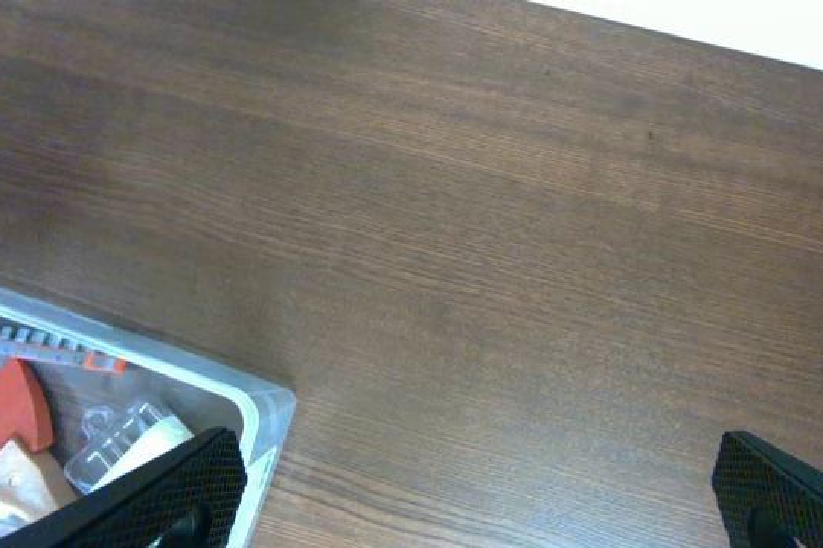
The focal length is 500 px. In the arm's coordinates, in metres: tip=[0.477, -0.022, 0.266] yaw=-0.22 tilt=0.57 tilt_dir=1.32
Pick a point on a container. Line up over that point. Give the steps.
Container: pixel (240, 405)
Where the gripper would land: (467, 371)
Gap right in the image: about -0.123 m
Gap up in the image: about -0.013 m
Image right, in the arm's axes = (cos(yaw), sin(yaw)) = (cos(-0.22), sin(-0.22)) = (0.976, -0.218)
Image up, in the arm's axes = (-sin(yaw), cos(yaw)) = (0.218, 0.976)
Move = gap right * image right + gap up * image up = -0.123 * (0.976, -0.218) + (-0.013) * (0.218, 0.976) = (-0.123, 0.014) m
New position = tip + move = (0.477, -0.022) + (-0.123, 0.014) = (0.354, -0.008) m
Length of the move = sqrt((-0.123)^2 + 0.014^2) = 0.124 m
Lined up to begin with (within 0.02 m)? 0.124 >= 0.02, so no
